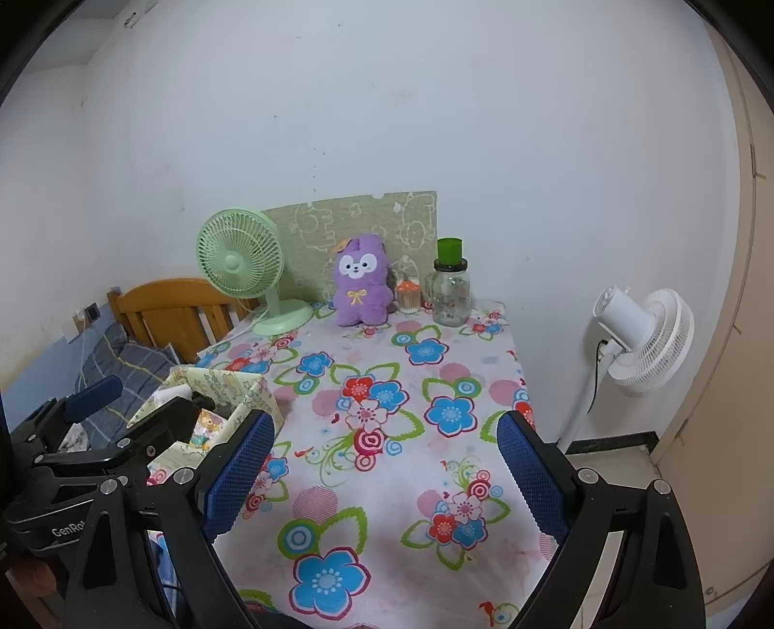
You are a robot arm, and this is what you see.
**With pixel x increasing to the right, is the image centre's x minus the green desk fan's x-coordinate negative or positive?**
positive

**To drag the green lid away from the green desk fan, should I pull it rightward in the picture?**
yes

